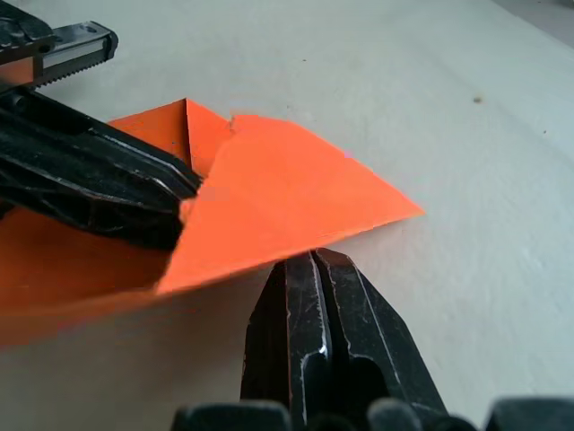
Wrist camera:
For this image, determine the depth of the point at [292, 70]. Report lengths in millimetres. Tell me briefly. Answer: The distance between the lens and the point at [292, 70] is 163 mm.
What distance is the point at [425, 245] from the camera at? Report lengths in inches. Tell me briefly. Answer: The camera is separated from the point at [425, 245] by 4.7 in.
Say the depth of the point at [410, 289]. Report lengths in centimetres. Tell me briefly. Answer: The z-distance from the camera to the point at [410, 289] is 11.1 cm.
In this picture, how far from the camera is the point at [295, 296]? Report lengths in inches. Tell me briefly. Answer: The point at [295, 296] sits 2.7 in from the camera.
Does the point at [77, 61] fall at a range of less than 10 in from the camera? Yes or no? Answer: yes
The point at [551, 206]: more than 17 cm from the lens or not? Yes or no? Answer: no
